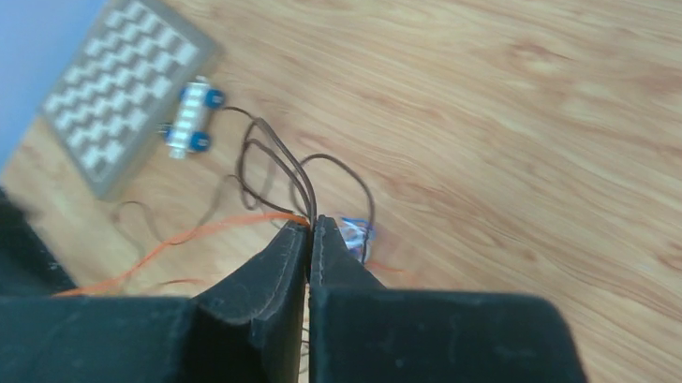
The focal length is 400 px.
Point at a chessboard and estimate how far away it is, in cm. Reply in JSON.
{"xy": [143, 53], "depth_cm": 63.6}
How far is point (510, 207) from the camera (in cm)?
38.2
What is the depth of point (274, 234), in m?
0.481
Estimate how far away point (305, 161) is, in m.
0.490
